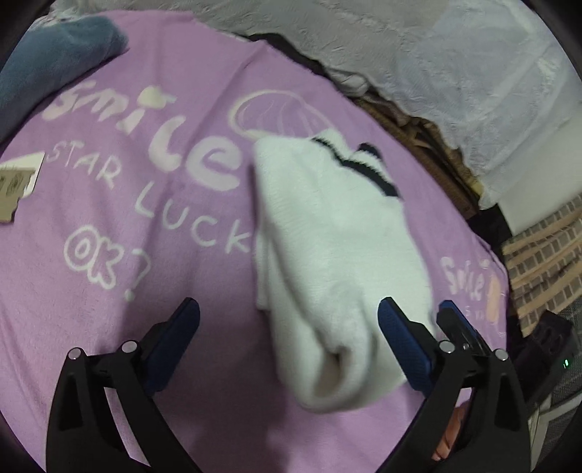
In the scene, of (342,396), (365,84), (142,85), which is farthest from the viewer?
(365,84)

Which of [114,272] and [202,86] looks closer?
[114,272]

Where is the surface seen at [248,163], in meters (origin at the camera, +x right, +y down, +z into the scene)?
(-0.036, -0.069, 0.193)

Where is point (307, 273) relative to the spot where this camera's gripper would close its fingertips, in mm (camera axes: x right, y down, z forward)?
(11, -16, -8)

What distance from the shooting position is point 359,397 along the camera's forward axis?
0.320 feet

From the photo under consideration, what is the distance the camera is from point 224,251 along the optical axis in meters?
0.14

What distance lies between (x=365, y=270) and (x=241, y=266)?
0.266 ft

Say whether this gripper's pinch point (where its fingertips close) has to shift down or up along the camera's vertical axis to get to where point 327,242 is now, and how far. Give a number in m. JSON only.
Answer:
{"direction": "up", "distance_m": 0.034}

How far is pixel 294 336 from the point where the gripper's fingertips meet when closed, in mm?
23

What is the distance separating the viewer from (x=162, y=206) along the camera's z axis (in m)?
0.13

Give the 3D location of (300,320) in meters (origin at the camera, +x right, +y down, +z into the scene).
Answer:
(0.007, 0.045, 0.119)

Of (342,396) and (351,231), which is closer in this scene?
(342,396)

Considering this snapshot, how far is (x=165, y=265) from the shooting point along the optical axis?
11.9 centimetres

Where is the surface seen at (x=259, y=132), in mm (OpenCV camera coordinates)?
(-31, -118, 225)

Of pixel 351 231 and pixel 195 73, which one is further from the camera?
pixel 195 73

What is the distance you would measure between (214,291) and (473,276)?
53.2cm

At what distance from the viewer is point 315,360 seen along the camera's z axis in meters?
0.11

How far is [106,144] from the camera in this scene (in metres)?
0.11

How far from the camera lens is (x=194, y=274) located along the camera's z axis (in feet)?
0.42

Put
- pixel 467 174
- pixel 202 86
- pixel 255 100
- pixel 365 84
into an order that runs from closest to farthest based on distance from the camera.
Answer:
pixel 202 86 < pixel 255 100 < pixel 365 84 < pixel 467 174

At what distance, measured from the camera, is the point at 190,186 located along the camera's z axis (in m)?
0.15

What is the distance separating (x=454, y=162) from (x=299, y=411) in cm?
76.5

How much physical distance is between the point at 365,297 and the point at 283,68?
36.4 centimetres

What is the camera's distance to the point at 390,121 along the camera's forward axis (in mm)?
493

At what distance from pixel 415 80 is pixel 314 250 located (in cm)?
53.6

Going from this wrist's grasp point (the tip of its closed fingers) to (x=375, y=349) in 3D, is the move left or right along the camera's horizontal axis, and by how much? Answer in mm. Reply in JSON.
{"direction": "right", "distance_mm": 49}
